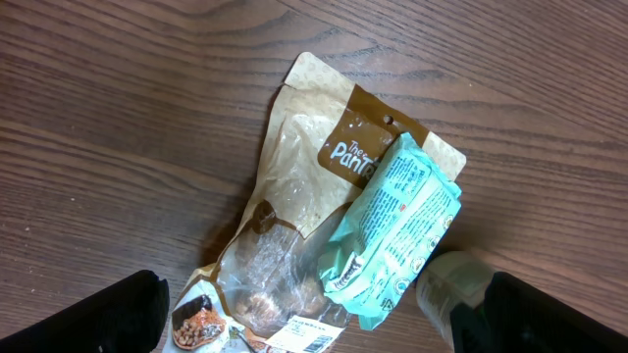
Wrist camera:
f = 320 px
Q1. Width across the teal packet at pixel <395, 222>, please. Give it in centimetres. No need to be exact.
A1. Around 7 centimetres, I'd say.

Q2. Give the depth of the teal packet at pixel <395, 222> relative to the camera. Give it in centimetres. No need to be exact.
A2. It's about 21 centimetres away.

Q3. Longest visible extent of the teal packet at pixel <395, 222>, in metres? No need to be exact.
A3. 0.12 metres, roughly.

